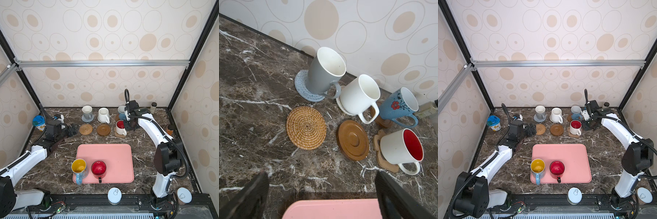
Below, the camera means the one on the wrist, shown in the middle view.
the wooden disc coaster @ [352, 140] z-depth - 0.354 metres
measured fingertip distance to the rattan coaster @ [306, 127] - 0.215 metres
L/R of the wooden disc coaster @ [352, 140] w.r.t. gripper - Right
